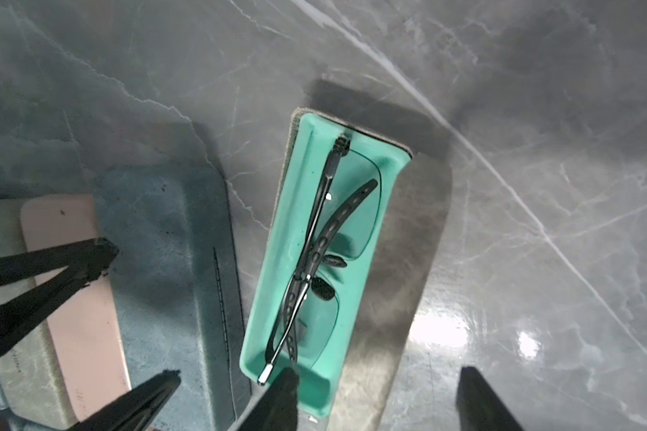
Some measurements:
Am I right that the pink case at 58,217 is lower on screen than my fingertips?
No.

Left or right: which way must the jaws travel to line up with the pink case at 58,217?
Left.

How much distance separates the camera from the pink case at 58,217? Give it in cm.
19.8 cm.

